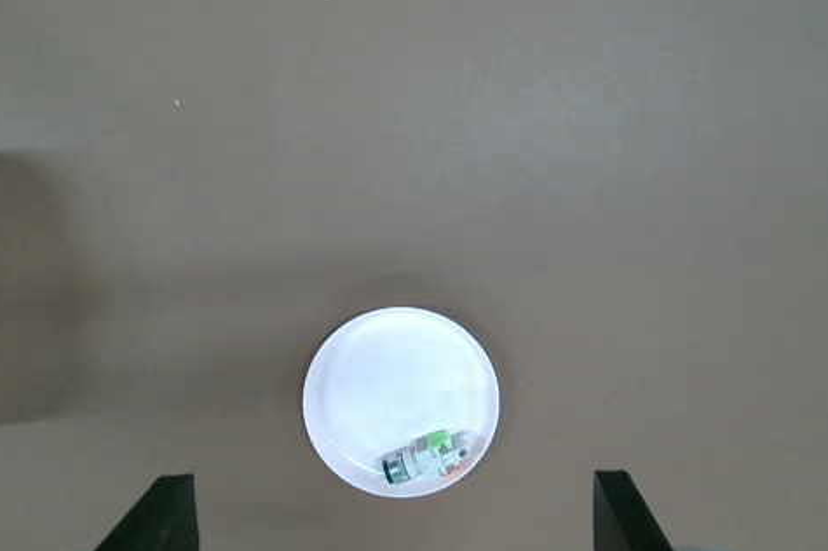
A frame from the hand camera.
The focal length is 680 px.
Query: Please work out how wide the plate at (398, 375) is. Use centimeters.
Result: 18 cm
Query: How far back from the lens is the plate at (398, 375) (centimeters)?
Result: The plate at (398, 375) sits about 64 cm away.
